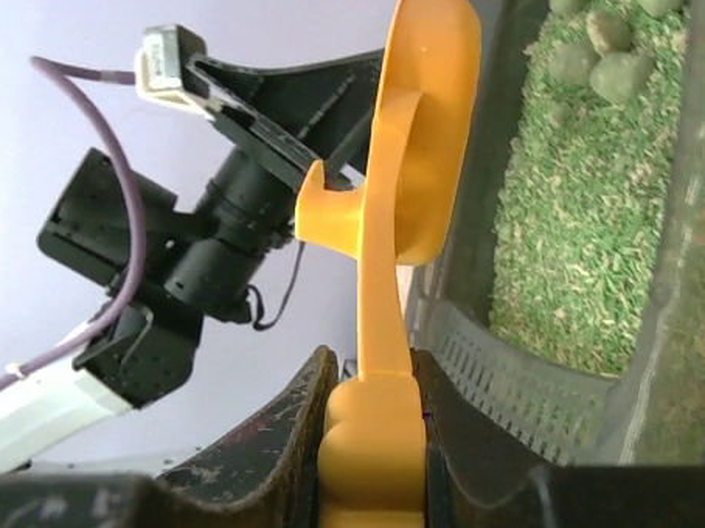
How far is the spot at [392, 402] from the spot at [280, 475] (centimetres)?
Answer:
approx. 3.2 centimetres
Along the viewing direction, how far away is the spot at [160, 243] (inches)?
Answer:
approx. 15.1 inches
